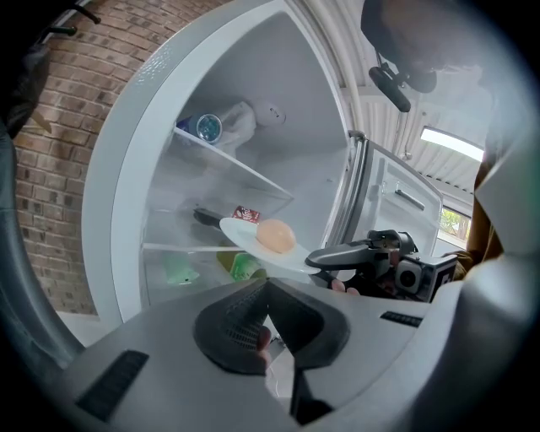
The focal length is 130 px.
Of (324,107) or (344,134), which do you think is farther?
(344,134)

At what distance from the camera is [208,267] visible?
51.6 cm

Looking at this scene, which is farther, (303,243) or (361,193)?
(303,243)

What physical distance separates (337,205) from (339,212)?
0.075 ft

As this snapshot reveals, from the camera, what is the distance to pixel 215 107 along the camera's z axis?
290 mm

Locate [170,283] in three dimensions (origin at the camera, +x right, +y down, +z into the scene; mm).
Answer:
(-285, 194, 288)

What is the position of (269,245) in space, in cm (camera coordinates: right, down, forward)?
(0.1, 3.8, 16.0)

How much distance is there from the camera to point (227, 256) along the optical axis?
1.601 ft

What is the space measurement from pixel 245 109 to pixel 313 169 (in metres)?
0.29

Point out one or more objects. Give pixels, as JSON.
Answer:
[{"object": "fridge", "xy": [119, 186]}]

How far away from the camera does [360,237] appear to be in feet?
1.06

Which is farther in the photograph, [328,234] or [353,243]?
[328,234]

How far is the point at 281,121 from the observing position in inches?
13.74

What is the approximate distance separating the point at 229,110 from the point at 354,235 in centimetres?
48.9

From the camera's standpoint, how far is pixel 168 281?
0.28 m

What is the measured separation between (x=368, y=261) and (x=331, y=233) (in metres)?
0.25

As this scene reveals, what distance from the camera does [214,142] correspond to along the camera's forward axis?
219 millimetres

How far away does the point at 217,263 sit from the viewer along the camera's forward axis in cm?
52.4
